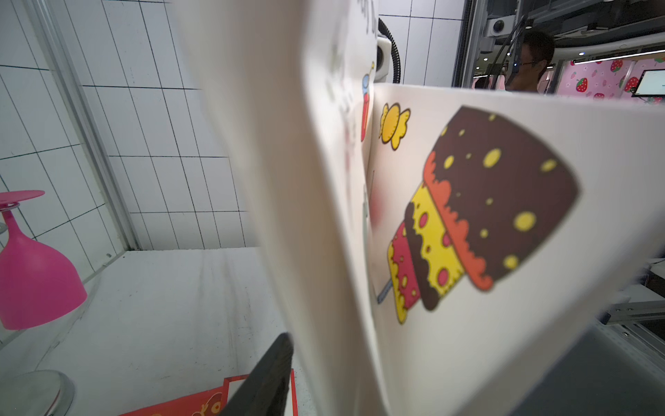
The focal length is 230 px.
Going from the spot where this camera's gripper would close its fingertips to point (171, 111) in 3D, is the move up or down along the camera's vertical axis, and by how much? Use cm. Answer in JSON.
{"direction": "up", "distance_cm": 29.2}

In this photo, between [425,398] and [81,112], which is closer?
[425,398]

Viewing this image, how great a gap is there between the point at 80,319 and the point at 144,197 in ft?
1.07

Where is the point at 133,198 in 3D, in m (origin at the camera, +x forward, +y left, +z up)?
(0.686, 0.621, 0.030)

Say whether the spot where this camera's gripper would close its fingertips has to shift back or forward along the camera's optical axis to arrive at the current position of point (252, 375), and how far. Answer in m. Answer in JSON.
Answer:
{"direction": "back", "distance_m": 0.024}

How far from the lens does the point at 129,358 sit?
41.5cm

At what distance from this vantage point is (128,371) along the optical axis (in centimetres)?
39.4

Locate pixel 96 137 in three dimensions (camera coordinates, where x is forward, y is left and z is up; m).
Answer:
(0.613, 0.653, 0.177)

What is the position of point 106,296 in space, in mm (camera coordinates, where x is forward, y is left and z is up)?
(537, 549, -189)

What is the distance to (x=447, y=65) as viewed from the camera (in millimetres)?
619

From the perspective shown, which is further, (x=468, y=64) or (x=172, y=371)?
(x=468, y=64)

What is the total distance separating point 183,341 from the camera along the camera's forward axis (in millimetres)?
445

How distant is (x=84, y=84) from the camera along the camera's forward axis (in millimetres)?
575

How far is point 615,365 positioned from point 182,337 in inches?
31.97

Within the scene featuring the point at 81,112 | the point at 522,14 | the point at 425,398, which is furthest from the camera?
the point at 81,112

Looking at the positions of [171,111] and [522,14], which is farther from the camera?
[171,111]

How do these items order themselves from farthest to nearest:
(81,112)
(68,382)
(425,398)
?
(81,112) → (68,382) → (425,398)

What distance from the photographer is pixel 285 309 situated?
7.2 cm

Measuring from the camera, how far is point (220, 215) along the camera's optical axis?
0.73 meters

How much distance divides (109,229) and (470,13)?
1.10m

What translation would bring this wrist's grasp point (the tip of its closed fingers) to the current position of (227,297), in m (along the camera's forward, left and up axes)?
(0.450, 0.273, -0.144)

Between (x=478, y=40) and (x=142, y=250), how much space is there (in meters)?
1.07

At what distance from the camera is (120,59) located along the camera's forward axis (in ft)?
1.85

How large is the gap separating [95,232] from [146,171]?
192mm

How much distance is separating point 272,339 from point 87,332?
364mm

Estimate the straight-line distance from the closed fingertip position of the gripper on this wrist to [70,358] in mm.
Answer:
610

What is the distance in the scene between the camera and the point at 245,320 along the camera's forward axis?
49.0cm
